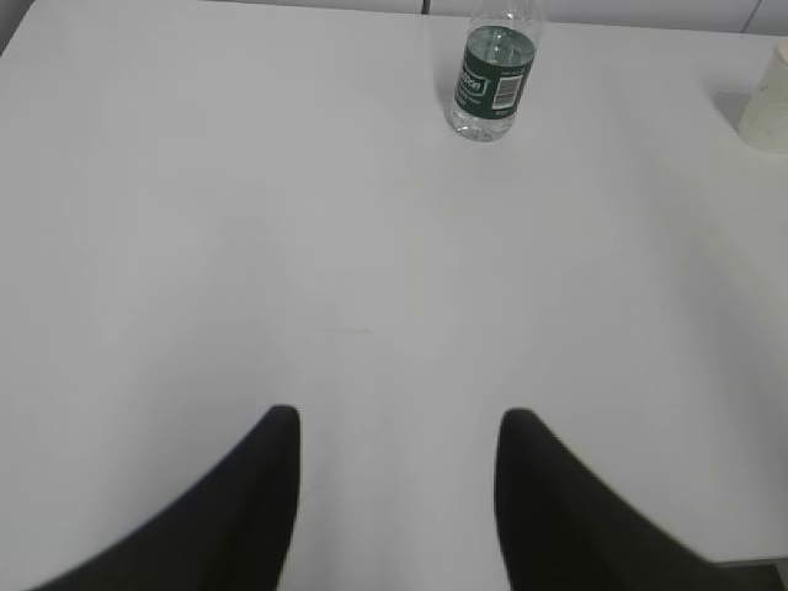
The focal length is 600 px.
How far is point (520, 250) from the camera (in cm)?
46.5
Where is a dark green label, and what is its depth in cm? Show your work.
Location: (488, 91)
Opposite edges: (459, 77), (521, 92)
Apparent size = √((521 - 459)² + (92 - 77)²) = 64 px
Physical size ≈ 5.4 cm
Distance from the camera = focal length · physical size / apparent size = 600 · 5.4 / 64 = 50.6 cm
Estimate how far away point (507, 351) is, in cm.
40.4
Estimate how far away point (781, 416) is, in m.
0.391
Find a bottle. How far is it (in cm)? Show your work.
Location: (507, 27)
Opposite edges: (463, 59), (527, 75)
Apparent size = √((527 - 463)² + (75 - 59)²) = 66 px
Physical size ≈ 5.4 cm
Distance from the camera = focal length · physical size / apparent size = 600 · 5.4 / 66 = 49.1 cm
